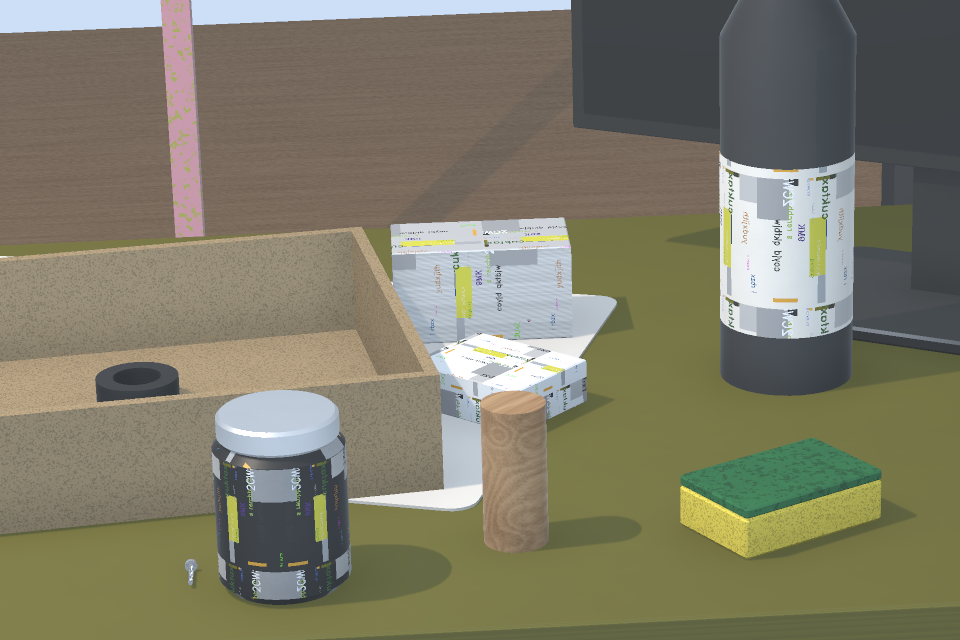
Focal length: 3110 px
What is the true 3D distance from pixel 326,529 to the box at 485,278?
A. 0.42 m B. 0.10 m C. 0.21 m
A

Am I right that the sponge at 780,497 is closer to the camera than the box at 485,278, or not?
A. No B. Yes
B

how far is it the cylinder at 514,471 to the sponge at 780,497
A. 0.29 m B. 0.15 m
B

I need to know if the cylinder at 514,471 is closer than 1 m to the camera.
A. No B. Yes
A

